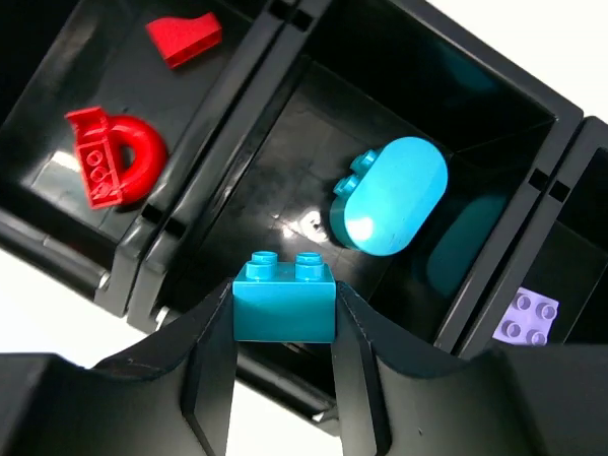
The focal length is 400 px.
Would the small teal-blue two-stud plastic brick at (x=282, y=313) need a longer hook than the red arch-shaped brick at (x=116, y=155) to pull it in to the camera?
[A] yes
[B] no
B
If image x increased to the left instead, would the x of the small teal-blue two-stud plastic brick at (x=282, y=313) minus the x of the pale purple four-stud brick at (x=528, y=317) be positive or negative?
[A] positive
[B] negative
A
If the arm drove the camera straight at either of the small teal-blue two-stud plastic brick at (x=282, y=313) or the red arch-shaped brick at (x=116, y=155) at the same speed, which would leave more time to stop before impact?
[A] the red arch-shaped brick
[B] the small teal-blue two-stud plastic brick
A
Seen from behind a backlit sign showing this photo, does the red arch-shaped brick at (x=116, y=155) appear to the right or left of the small teal-blue two-stud plastic brick at (x=282, y=313)?
[A] right
[B] left
A
If a level laser beam moves upward across the image from its bottom, which of the red arch-shaped brick at (x=116, y=155) or the small teal-blue two-stud plastic brick at (x=282, y=313) does it cross first?
[A] the small teal-blue two-stud plastic brick
[B] the red arch-shaped brick
A
